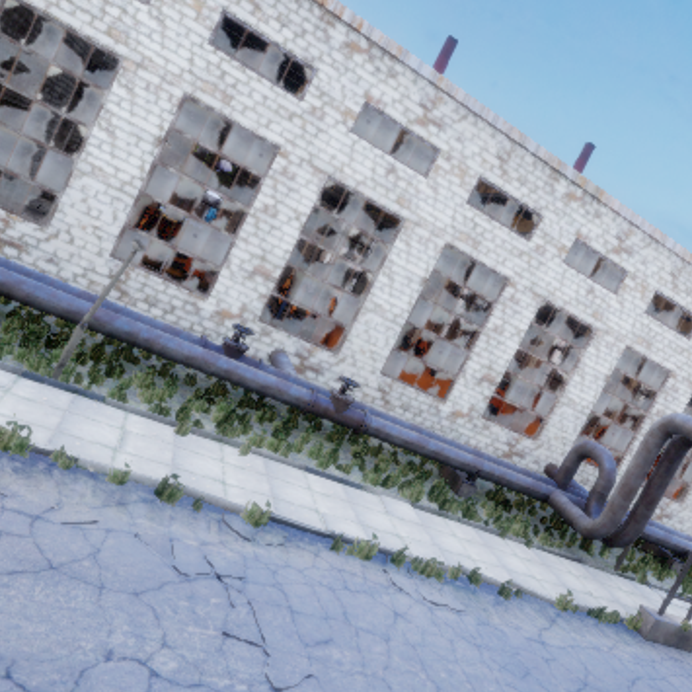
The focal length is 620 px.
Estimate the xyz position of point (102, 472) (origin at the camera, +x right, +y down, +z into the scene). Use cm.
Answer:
(-384, 209, 1092)

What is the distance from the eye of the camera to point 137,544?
938 cm

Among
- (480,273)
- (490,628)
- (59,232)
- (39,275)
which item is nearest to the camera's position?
(490,628)

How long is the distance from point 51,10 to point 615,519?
2025 centimetres

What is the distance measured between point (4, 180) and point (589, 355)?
25526 millimetres

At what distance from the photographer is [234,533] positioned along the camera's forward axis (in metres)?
10.8

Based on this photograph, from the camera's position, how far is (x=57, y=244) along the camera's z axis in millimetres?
19070

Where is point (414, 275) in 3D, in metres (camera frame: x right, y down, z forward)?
(2.48, -2.38, 21.32)

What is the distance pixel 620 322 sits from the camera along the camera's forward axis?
23.5 meters

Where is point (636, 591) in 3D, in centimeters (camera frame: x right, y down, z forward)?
(875, 740, 1735)

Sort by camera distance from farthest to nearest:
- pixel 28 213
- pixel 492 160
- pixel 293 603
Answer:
1. pixel 28 213
2. pixel 492 160
3. pixel 293 603

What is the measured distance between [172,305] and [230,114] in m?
5.89

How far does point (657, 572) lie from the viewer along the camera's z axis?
19729mm

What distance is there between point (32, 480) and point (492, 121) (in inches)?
662

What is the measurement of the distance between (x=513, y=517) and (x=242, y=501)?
8.86 meters

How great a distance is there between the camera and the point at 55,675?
6.65 metres

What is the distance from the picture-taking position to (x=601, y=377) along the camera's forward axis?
78.5ft

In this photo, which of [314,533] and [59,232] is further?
[59,232]

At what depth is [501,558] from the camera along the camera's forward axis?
1514cm

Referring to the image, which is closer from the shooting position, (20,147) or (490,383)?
(490,383)

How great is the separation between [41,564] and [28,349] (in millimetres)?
6918

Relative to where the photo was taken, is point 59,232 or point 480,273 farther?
point 480,273

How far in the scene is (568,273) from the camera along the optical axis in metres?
22.5
